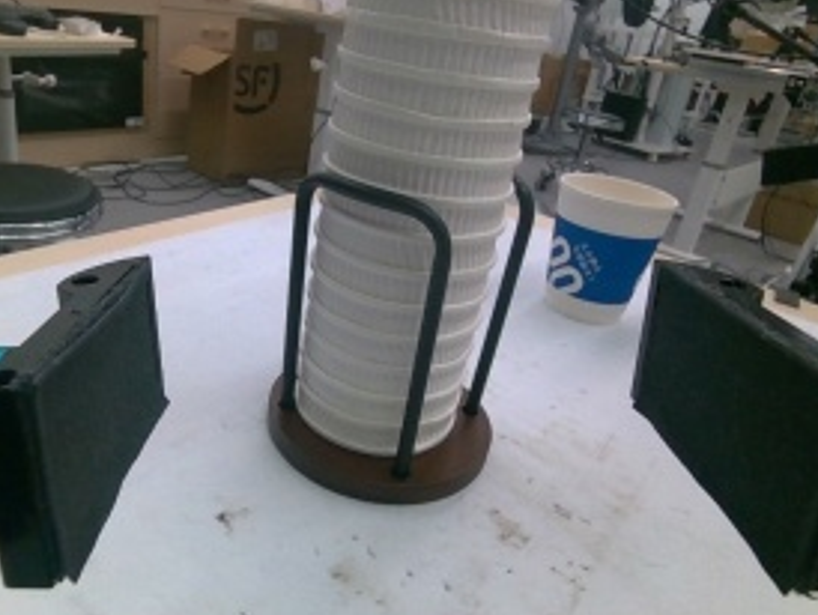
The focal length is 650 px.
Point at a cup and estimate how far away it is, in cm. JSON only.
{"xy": [616, 210], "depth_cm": 42.0}
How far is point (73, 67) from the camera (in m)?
2.547
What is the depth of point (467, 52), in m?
0.216
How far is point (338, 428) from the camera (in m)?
0.280
